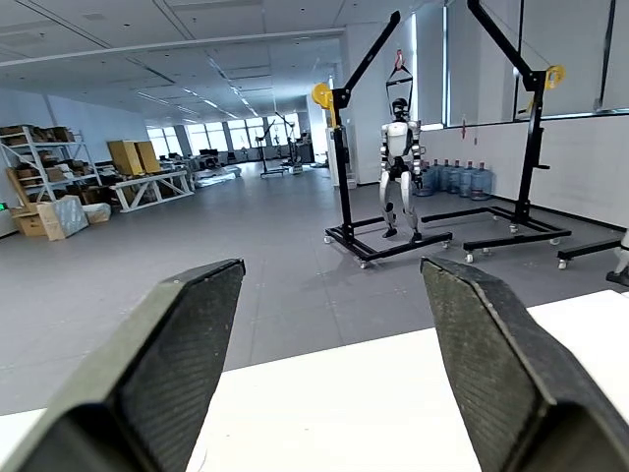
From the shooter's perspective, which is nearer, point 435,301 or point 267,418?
point 435,301

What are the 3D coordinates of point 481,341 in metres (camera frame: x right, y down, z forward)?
(0.034, 0.020, 0.066)

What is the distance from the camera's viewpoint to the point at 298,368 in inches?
17.47

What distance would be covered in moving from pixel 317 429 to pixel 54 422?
1.137ft

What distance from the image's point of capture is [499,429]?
0.062 metres

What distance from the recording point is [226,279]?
0.296 feet

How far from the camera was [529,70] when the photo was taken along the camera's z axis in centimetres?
210.0

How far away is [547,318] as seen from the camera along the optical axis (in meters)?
0.476

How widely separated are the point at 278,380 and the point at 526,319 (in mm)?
419

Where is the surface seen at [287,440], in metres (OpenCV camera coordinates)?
(-0.046, 0.216, 0.341)

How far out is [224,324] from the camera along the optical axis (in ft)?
0.293

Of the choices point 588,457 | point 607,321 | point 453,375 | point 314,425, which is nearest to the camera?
point 588,457

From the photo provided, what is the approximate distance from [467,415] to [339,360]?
39.5 centimetres

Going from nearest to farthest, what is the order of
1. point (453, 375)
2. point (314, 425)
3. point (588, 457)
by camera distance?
1. point (588, 457)
2. point (453, 375)
3. point (314, 425)

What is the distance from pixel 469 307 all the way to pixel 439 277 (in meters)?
0.016

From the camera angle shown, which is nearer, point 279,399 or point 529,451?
point 529,451

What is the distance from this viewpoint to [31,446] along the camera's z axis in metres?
0.051

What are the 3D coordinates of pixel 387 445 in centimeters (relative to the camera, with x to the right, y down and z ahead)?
(6.4, 21.0, 32.1)

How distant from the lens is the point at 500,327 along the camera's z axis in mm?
60

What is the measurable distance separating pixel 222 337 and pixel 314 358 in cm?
39.9

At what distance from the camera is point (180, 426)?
0.069 meters

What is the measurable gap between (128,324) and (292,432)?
0.348 metres

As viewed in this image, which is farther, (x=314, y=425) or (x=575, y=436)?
(x=314, y=425)
